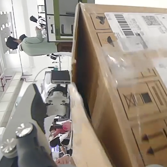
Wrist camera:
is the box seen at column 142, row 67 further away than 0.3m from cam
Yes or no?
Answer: No
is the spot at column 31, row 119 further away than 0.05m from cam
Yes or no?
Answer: Yes
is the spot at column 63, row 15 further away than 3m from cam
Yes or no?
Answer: No
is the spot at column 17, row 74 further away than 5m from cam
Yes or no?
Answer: Yes
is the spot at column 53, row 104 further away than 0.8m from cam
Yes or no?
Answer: No
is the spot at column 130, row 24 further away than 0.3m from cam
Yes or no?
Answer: No
